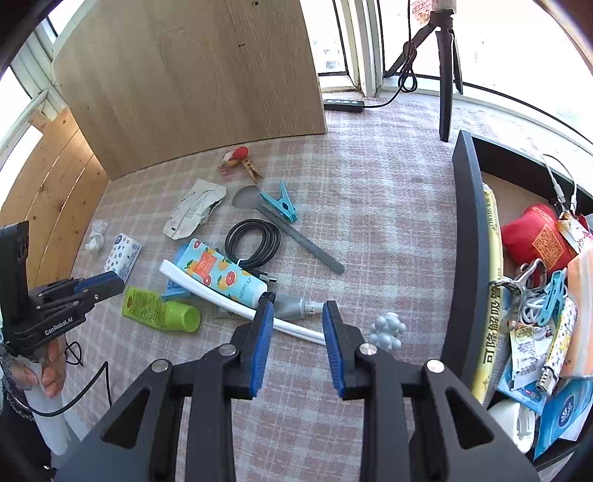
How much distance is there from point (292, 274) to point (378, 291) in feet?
0.261

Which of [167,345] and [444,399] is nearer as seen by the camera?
[444,399]

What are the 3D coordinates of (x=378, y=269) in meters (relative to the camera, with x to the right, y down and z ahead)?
(0.072, 0.019, 0.192)

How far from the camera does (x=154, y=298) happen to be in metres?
0.228

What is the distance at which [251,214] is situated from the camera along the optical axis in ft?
0.833

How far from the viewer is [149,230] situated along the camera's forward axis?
11.69 inches

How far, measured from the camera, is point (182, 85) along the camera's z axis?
0.798 ft

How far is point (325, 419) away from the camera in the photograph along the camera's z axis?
148mm

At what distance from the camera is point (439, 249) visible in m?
0.184

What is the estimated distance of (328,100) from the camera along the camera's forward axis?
0.310m

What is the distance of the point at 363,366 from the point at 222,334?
0.168 m

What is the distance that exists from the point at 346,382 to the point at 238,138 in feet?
1.136

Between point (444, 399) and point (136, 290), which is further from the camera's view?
point (136, 290)

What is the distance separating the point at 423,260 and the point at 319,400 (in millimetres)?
152

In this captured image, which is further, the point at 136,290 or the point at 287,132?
the point at 287,132

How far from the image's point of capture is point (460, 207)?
179 mm

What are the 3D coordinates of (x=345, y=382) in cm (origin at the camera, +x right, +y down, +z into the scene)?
(1.6, 4.4, 6.5)

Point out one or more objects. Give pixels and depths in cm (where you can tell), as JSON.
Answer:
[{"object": "tripod", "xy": [445, 74]}, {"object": "black box", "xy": [467, 241], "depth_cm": 15.1}]
